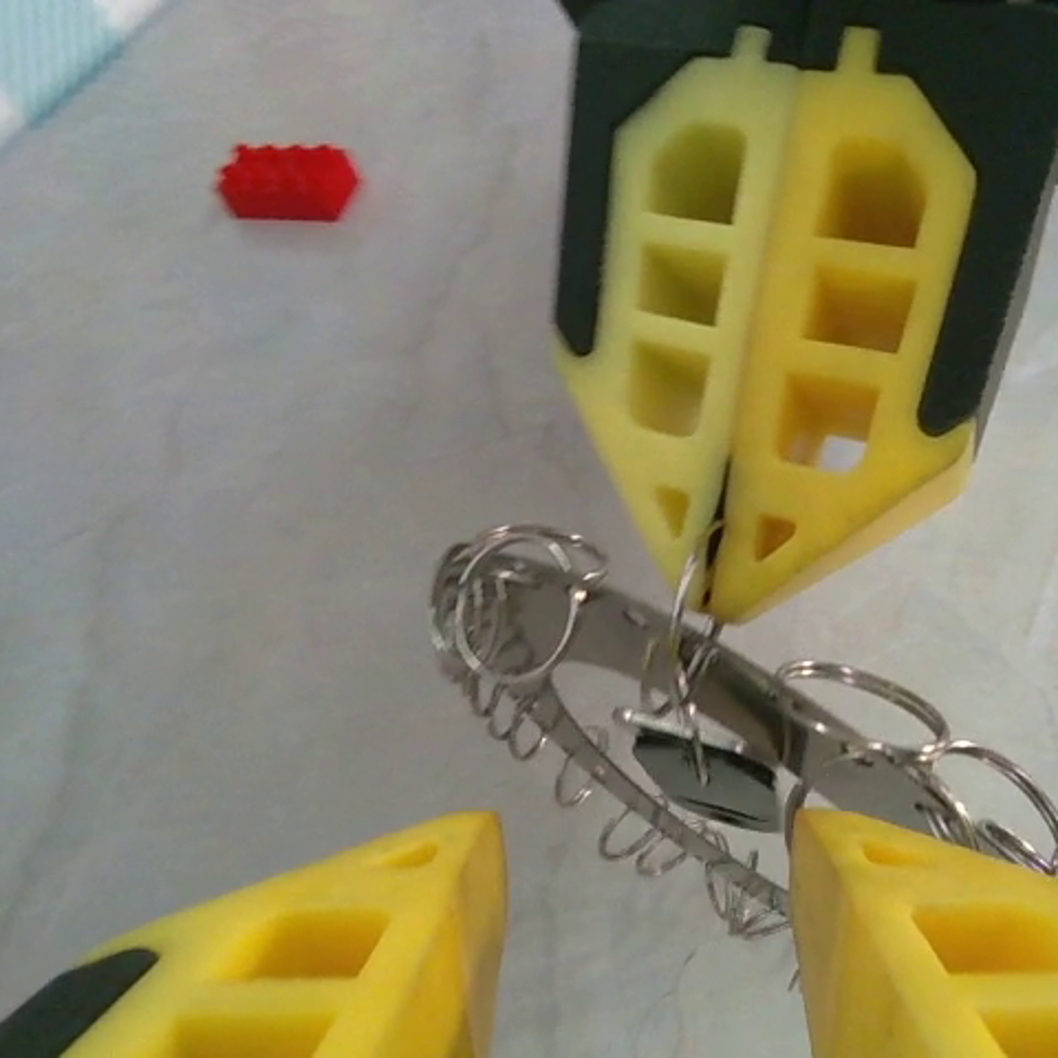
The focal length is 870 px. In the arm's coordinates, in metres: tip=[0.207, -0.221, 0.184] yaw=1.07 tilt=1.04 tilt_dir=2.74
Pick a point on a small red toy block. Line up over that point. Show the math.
Small red toy block: at (267, 181)
Going straight down, the gripper lands at: (752, 996)
Offset right in the image: about -0.209 m
Offset up in the image: about 0.359 m
Image right, in the arm's axes = (cos(yaw), sin(yaw)) = (cos(1.07), sin(1.07)) = (0.480, 0.877)
Image up, in the arm's axes = (-sin(yaw), cos(yaw)) = (-0.877, 0.480)
Move = offset right * image right + offset up * image up = -0.209 * (0.480, 0.877) + 0.359 * (-0.877, 0.480) = (-0.415, -0.011) m
Target = tip + move = (0.207, -0.221) + (-0.415, -0.011) = (-0.208, -0.232) m
Distance to move = sqrt((-0.415)^2 + (-0.011)^2) = 0.415 m
Lined up to begin with (within 0.02 m)? 0.415 >= 0.02, so no
